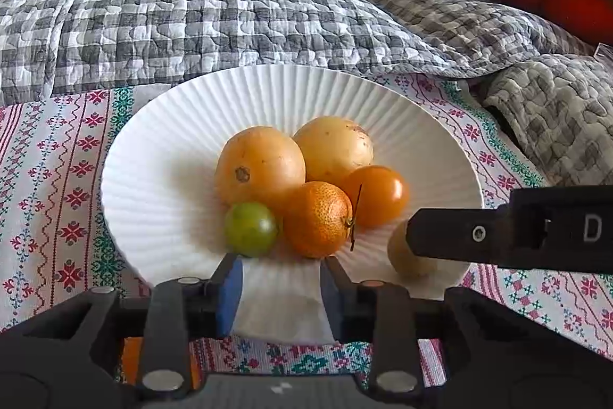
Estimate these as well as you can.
The photo shows the white ribbed plate near (164,212), relative to the yellow fruit near (335,147), on the left.
the on-screen vertical direction for getting the white ribbed plate near (164,212) to the yellow fruit near (335,147) is up
Sliding the yellow fruit near (335,147) over to the green round fruit near (249,222) would move it in the image in this vertical direction: down.
